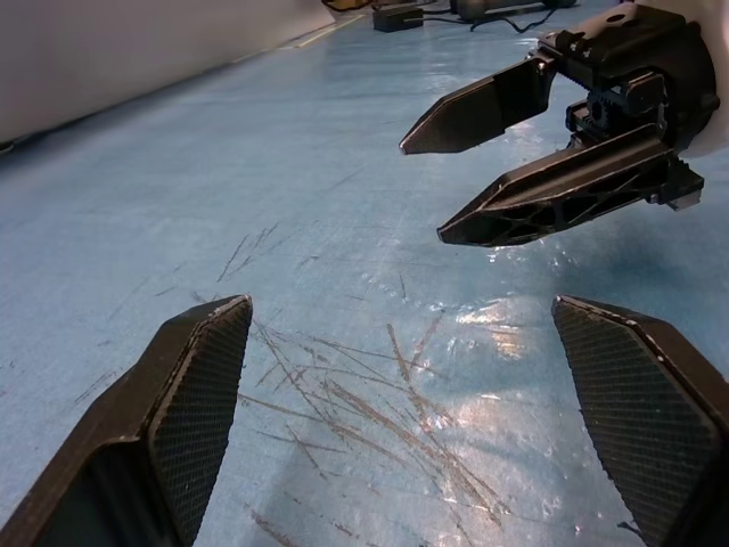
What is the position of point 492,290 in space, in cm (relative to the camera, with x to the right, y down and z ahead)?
(5.7, 0.6, 19.7)

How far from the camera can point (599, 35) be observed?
0.517 ft

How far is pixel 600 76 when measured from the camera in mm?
150

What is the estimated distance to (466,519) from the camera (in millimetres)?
120

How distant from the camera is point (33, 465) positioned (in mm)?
152

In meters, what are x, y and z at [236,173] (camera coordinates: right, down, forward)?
(-0.100, -0.082, 0.351)

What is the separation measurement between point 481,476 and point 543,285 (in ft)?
0.315

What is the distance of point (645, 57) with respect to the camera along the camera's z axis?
14.5cm

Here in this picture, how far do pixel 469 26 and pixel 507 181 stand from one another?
31.57 inches

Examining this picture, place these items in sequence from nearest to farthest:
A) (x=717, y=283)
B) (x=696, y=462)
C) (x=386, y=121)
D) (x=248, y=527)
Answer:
(x=696, y=462)
(x=248, y=527)
(x=717, y=283)
(x=386, y=121)

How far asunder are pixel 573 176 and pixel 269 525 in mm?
144

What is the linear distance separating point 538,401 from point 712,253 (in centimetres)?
12.1

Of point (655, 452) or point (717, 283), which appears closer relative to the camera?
point (655, 452)

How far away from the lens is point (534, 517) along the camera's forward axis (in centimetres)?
11.7

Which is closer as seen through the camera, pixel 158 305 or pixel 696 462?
pixel 696 462

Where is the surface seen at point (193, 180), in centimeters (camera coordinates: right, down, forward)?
(-13.4, -7.6, 35.1)

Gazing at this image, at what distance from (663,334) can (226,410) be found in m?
0.082

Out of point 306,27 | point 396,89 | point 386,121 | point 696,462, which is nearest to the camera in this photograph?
point 696,462

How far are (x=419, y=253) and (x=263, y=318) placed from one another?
0.084 meters

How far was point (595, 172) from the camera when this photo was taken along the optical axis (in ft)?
0.477

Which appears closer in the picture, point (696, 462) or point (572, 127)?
point (696, 462)

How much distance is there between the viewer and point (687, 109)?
14.5cm

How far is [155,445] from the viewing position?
61mm
